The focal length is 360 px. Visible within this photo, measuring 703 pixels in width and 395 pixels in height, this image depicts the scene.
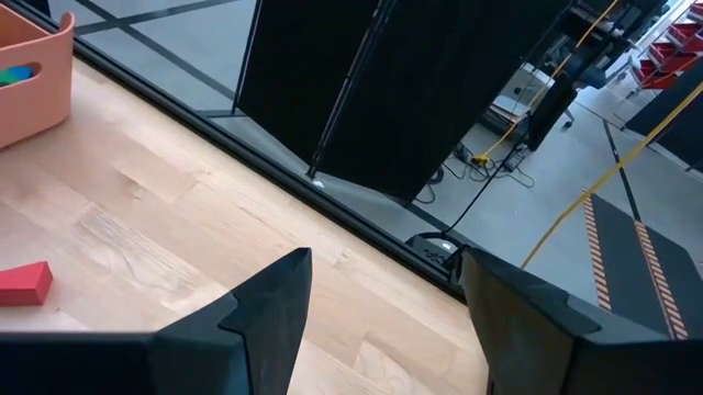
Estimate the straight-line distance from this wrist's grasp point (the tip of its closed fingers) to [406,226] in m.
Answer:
1.689

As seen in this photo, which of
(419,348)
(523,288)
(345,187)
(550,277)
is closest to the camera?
(523,288)

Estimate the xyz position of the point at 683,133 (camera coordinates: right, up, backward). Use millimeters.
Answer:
(4046, 812, -4303)

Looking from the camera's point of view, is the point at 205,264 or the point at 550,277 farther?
the point at 550,277

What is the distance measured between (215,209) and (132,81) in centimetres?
23.1

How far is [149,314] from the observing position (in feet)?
1.054

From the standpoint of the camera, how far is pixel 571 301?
0.227 ft

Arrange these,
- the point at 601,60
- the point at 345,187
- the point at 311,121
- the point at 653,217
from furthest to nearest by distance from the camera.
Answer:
the point at 653,217 → the point at 601,60 → the point at 345,187 → the point at 311,121

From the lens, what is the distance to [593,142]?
12.649 feet

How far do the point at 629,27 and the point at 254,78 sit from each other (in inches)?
89.95

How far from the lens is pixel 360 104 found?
4.815 feet

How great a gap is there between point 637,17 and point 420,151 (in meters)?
1.752

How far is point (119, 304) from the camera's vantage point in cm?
31.7

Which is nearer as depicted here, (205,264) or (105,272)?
(105,272)

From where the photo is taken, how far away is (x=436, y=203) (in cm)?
202.2

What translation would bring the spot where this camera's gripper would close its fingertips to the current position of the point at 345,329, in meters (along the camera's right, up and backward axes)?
(-0.020, -0.124, -0.278)

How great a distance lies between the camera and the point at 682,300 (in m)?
2.407

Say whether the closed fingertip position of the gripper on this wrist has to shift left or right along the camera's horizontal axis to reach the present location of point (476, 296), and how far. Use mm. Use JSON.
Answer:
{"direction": "right", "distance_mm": 22}

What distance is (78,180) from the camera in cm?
37.7

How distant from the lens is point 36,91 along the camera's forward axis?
1.153ft

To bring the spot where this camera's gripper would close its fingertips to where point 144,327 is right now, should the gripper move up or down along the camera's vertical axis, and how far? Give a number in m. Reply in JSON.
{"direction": "down", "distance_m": 0.096}

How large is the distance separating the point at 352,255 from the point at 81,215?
0.296m

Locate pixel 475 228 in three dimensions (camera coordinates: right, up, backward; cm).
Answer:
(69.1, -16.8, -201.8)

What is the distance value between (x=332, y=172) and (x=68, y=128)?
1.357m

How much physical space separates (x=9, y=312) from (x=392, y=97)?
1326 millimetres

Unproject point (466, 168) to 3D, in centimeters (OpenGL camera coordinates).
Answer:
(76.5, 21.1, -241.0)

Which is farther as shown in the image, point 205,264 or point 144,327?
point 205,264
